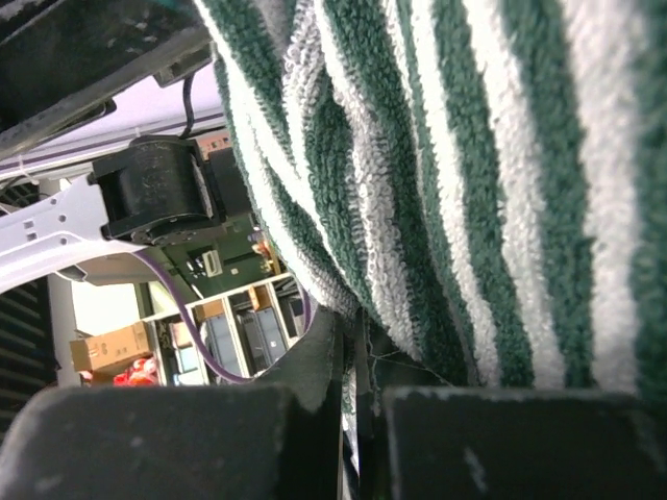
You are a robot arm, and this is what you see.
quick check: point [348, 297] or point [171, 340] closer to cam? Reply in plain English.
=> Of point [348, 297] and point [171, 340], nearest the camera position is point [348, 297].
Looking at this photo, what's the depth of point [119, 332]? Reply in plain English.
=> Point [119, 332] sits 4.123 metres from the camera.
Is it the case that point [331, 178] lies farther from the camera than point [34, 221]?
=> No.
